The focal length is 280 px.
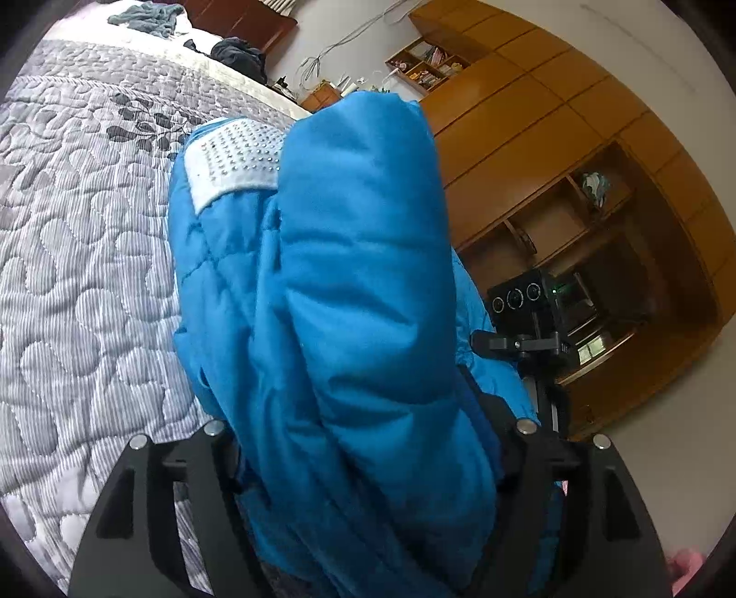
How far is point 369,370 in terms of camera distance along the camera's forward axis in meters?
0.07

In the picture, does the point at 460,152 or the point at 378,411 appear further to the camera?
the point at 460,152

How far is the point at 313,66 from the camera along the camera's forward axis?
2039mm

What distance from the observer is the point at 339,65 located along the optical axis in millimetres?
2129

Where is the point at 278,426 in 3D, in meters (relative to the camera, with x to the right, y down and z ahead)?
(-0.025, 0.033, 0.069)

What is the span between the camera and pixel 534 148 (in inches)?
51.54

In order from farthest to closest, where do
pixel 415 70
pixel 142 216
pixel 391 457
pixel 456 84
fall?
1. pixel 415 70
2. pixel 456 84
3. pixel 142 216
4. pixel 391 457

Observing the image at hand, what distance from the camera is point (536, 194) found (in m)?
1.35

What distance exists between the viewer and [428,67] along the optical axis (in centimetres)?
210.1

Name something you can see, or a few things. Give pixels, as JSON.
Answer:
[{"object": "grey-blue garment", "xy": [152, 16]}, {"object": "folded blue padded jacket", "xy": [350, 294]}, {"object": "grey quilted bed", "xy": [78, 257]}]

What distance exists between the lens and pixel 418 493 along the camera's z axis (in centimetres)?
6.9

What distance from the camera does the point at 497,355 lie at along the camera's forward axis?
0.19m

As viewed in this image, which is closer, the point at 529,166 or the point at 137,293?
the point at 137,293

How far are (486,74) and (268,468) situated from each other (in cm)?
230.4

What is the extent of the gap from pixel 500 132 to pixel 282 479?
1955mm

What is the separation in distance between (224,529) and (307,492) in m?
0.03

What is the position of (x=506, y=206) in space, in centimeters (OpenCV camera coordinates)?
(79.4, -57.3, 144.8)

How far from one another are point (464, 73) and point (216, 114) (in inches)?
84.61
